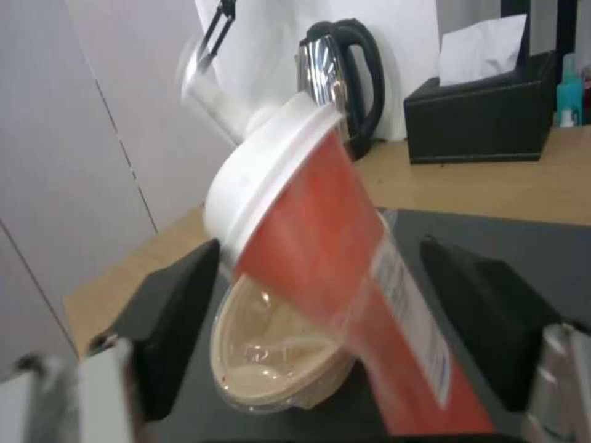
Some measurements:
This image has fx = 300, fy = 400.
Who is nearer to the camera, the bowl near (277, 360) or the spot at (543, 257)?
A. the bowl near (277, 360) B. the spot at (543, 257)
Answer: A
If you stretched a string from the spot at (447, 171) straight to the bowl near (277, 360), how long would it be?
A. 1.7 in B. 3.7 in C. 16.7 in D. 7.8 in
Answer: C
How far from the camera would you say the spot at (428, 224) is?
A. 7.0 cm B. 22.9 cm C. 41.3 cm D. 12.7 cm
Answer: C
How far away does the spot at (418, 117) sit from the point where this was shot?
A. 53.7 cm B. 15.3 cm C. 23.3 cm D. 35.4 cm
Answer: A
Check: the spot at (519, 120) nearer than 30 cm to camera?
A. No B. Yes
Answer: A
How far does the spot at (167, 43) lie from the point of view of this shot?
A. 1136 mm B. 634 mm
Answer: A
